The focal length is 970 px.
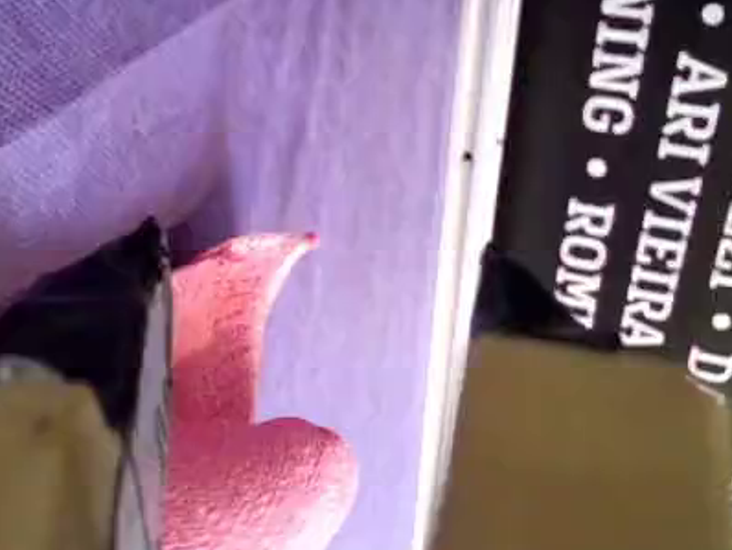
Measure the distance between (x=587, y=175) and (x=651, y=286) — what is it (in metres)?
0.081

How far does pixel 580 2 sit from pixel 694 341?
0.218 m

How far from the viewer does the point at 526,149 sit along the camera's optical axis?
1.860 ft

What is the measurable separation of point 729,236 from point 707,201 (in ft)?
0.082

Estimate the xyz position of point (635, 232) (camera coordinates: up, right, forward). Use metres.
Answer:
(0.024, 0.155, 0.574)

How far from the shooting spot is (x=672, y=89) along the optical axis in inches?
20.55

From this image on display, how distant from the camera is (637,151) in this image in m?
0.547

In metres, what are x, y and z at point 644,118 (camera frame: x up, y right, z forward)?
(0.084, 0.149, 0.535)

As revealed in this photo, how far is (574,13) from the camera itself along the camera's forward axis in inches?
20.33

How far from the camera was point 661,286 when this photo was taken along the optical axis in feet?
1.928

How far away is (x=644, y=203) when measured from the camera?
0.562 m

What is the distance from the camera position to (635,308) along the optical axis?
60.1 centimetres

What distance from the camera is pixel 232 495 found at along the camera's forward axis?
0.714ft

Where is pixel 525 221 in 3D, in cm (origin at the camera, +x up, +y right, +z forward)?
(3.2, 9.5, 59.5)

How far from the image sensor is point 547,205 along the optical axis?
0.584m
